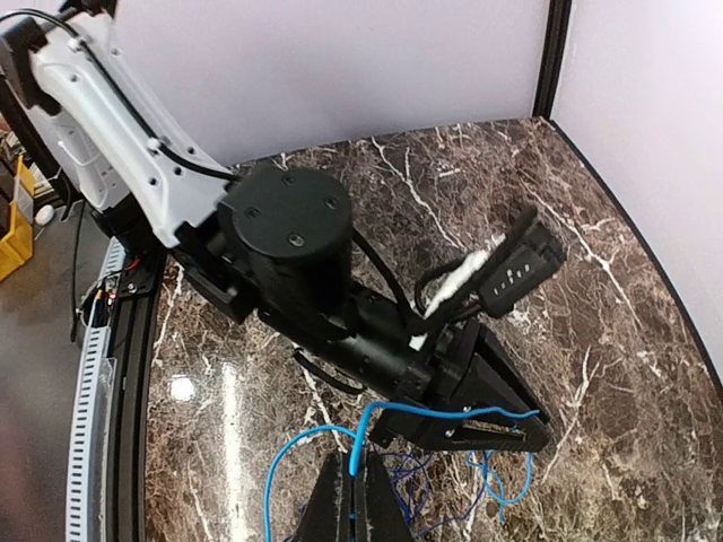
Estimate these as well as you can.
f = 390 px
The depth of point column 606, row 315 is 0.408 m.
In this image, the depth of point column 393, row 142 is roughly 0.641 m.
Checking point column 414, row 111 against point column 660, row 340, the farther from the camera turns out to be point column 414, row 111.
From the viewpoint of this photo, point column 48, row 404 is 0.413 m away.
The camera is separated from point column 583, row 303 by 0.423 m.
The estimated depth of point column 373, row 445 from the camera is 0.357 m.
